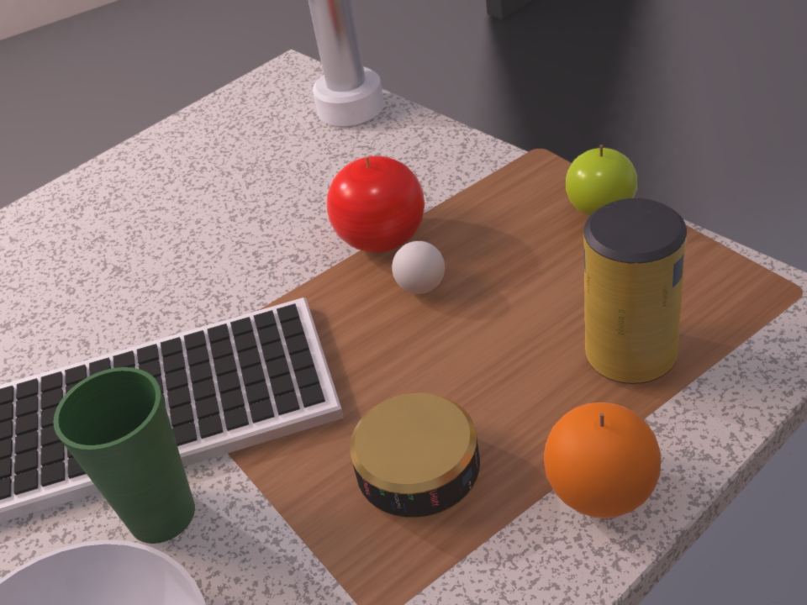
A string stretched from the ball @ (x=418, y=267) to the can @ (x=415, y=455) would measure 187 mm.
The ball @ (x=418, y=267) is at a depth of 777 mm.
Seen from the camera, the surface at (x=715, y=537) lies at a depth of 1328 mm.
The actual distance between the surface at (x=658, y=211) and the cup @ (x=134, y=460) is close to 370 mm.
Relative to the camera, the can @ (x=415, y=455) sits at a depth of 640 mm.
